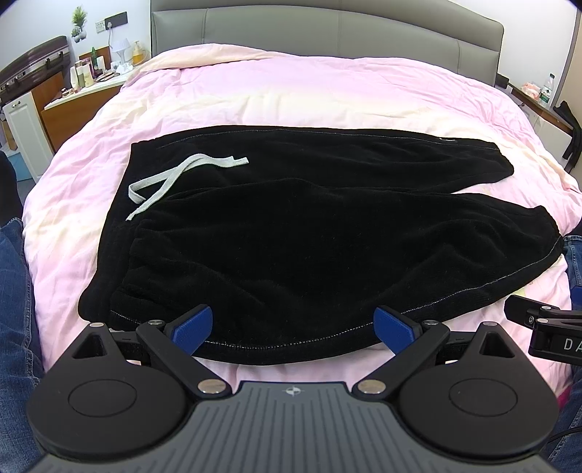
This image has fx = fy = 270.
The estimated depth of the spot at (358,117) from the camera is 59.6 centimeters.
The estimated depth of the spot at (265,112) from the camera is 55.8 centimeters.
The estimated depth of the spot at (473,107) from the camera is 76.5 centimeters.
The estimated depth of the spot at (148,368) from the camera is 6.1 centimeters.
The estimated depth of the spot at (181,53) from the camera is 78.0 centimeters.
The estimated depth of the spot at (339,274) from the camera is 31.1 centimeters.
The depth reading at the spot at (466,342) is 8.0 centimeters.
